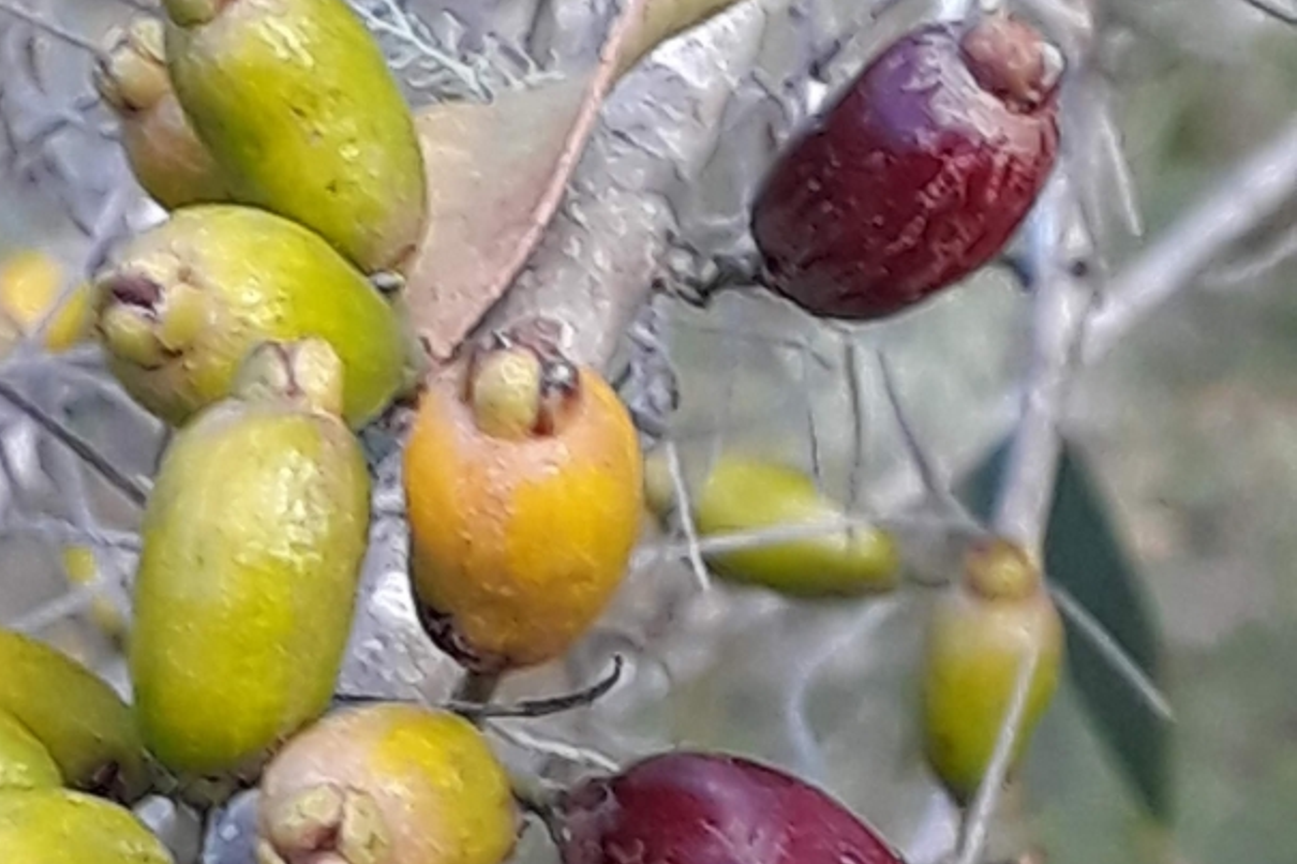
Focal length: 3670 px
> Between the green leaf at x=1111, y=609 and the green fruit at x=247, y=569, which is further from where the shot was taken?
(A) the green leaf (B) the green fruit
(A) the green leaf
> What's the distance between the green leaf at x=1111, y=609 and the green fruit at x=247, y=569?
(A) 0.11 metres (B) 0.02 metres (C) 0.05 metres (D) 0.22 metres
(A) 0.11 metres
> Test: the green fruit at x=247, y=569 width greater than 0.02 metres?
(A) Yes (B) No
(B) No
